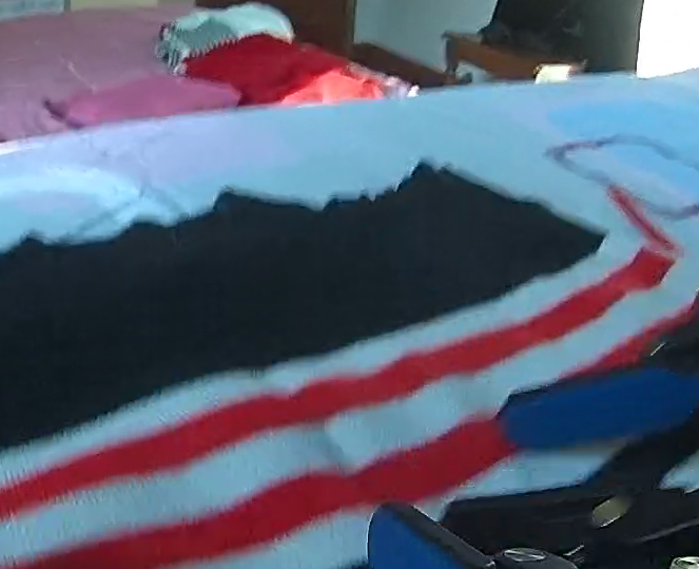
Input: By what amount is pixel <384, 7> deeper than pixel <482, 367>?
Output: About 337.9 cm
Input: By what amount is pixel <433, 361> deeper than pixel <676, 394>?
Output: About 7.1 cm
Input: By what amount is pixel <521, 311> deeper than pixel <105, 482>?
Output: About 10.4 cm
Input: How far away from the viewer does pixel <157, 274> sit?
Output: About 29.2 cm
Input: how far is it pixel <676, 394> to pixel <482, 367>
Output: About 8.1 cm
